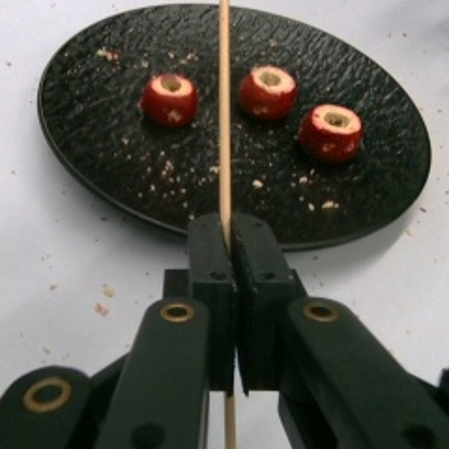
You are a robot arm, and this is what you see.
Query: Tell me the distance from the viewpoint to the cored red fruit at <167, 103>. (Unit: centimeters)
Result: About 20.7 cm.
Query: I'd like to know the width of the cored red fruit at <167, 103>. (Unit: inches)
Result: About 1.1 in.
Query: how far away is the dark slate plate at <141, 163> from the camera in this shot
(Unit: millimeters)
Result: About 193 mm.
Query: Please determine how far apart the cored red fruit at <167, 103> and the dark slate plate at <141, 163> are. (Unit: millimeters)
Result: About 38 mm.
